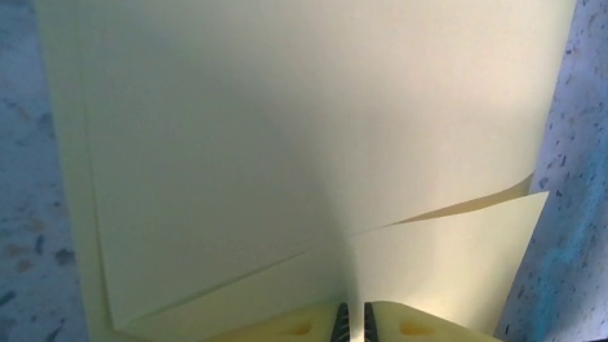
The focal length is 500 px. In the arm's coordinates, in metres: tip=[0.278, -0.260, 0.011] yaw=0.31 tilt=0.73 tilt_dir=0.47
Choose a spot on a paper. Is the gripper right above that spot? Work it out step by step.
Paper: at (311, 23)
Going straight down, the gripper lands at: (346, 318)
Error right in the image ≈ -0.005 m
Error up in the image ≈ 0.055 m
Image right, in the arm's axes = (cos(yaw), sin(yaw)) = (cos(0.31), sin(0.31)) = (0.952, 0.305)
Image up, in the arm's axes = (-sin(yaw), cos(yaw)) = (-0.305, 0.952)
Move = error right × image right + error up × image up = -0.005 × (0.952, 0.305) + 0.055 × (-0.305, 0.952) = (-0.022, 0.051) m
New position = tip + move = (0.278, -0.260) + (-0.022, 0.051) = (0.256, -0.209) m
Distance to move = √((-0.022)² + 0.051²) = 0.056 m
Lined up (within 0.02 m)? 0.056 ≥ 0.02, so no
